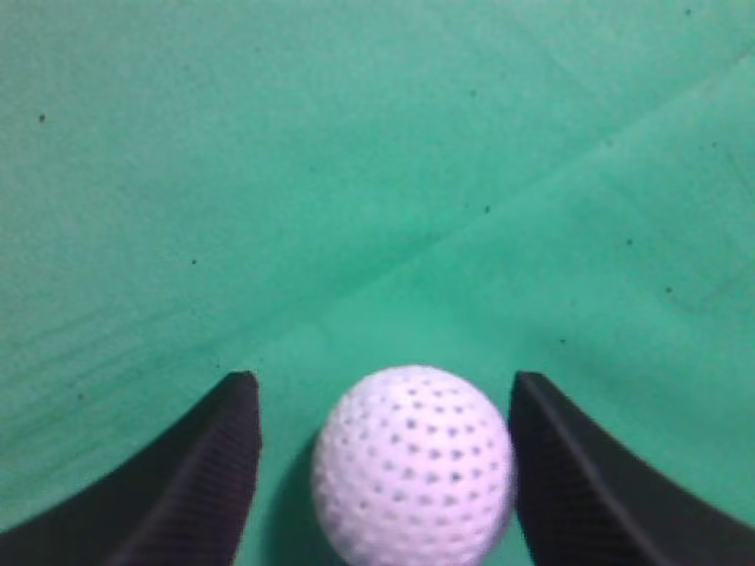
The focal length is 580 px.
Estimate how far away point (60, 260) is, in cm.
12.8
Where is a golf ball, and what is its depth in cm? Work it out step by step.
Pixel: (414, 467)
Endpoints: (313, 465), (513, 465)
Span in the image = 513 - 313 = 200 px
Real span ≈ 3.6 cm
Depth = focal length × real span / span in the image = 580 × 3.6 / 200 = 10.4 cm
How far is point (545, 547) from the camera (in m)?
0.097
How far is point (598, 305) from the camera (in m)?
0.145
